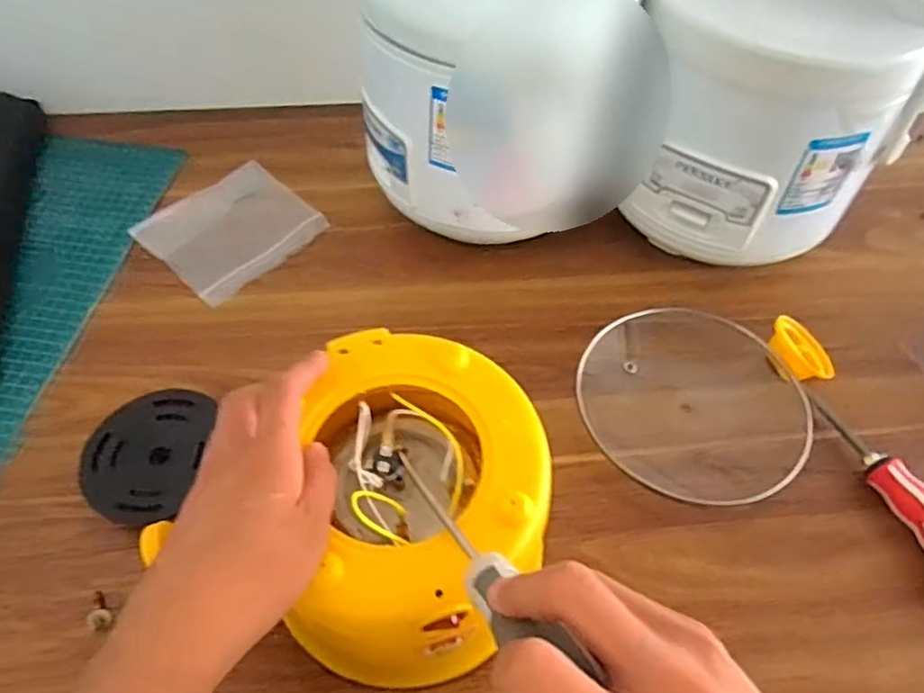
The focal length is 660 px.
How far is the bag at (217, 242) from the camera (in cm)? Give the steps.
Opposite edges: (130, 234), (328, 221)
Physical span ≈ 17.3 cm
Apparent span = √((328 − 130)² + (234 − 221)²) = 198 px
Distance = focal length × physical span ÷ apparent span = 660 × 17.3 ÷ 198 = 57.7 cm
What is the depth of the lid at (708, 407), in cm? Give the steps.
Opposite edges: (577, 407), (811, 407)
Physical span ≈ 16.9 cm
Apparent span = 811 − 577 = 234 px
Distance = focal length × physical span ÷ apparent span = 660 × 16.9 ÷ 234 = 47.7 cm
